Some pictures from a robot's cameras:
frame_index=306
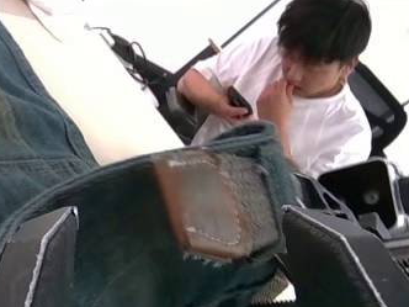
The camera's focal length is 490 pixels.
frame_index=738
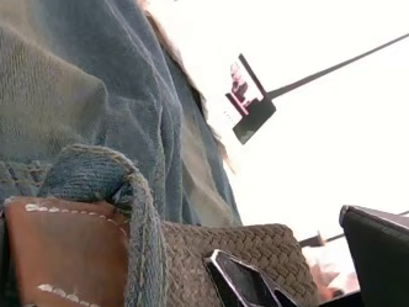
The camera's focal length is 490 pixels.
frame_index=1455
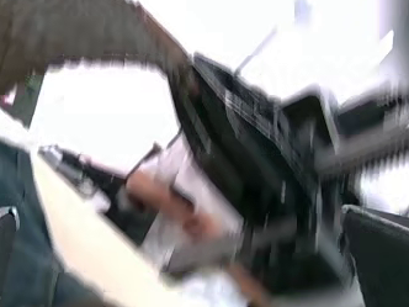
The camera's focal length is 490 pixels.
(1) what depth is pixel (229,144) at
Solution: 17.3cm
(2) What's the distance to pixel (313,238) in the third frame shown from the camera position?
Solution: 18.2cm
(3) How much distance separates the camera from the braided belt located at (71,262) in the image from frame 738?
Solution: 9.3cm
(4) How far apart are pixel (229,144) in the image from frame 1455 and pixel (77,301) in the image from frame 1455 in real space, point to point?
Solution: 19.5cm
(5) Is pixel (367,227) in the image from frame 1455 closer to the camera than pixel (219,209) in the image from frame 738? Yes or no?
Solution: yes
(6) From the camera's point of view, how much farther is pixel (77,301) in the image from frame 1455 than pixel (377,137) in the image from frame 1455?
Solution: 11.2cm
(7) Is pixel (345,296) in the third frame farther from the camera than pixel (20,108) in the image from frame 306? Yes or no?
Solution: no
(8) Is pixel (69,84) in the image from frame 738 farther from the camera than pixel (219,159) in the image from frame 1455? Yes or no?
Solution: yes
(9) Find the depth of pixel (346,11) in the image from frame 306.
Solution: 121.4cm
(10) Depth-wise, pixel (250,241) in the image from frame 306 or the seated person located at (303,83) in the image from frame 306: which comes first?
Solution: pixel (250,241) in the image from frame 306
